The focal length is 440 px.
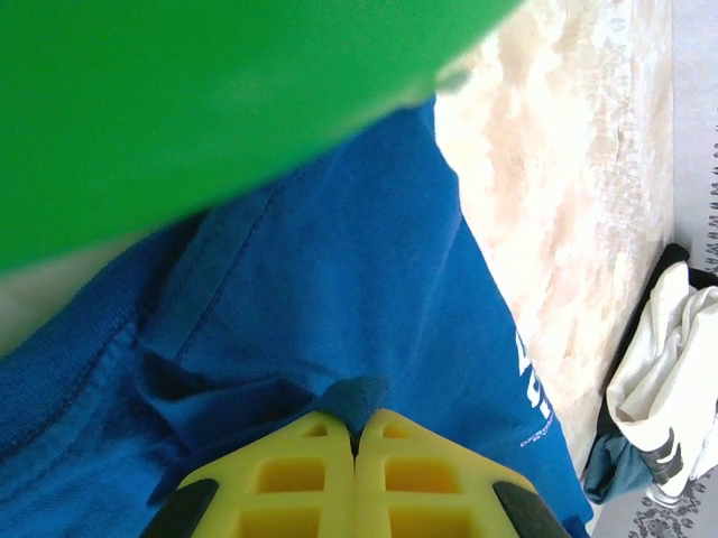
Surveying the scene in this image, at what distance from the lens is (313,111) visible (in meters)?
0.113

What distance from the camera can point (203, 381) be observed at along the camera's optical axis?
11.1 centimetres

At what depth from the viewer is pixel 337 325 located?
0.138 m

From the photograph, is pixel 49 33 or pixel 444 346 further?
pixel 444 346

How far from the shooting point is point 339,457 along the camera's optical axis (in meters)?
0.071

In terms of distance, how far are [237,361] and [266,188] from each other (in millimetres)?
45

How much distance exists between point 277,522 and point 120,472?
7.2 centimetres

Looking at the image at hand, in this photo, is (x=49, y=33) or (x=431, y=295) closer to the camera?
(x=49, y=33)

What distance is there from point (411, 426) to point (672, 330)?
530mm

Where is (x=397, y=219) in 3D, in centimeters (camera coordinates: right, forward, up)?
(1.5, 14.0, 1.7)

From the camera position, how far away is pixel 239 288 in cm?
10.7

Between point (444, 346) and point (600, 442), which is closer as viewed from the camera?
point (444, 346)

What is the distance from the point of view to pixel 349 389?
90 millimetres

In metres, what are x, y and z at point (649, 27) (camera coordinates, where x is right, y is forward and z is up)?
(0.214, 0.314, 0.176)

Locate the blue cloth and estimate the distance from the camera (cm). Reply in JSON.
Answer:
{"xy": [356, 398], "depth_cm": 8.7}

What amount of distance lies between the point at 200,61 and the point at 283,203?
0.036 metres

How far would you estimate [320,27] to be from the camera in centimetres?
10.7

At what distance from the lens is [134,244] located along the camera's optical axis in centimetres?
10.1
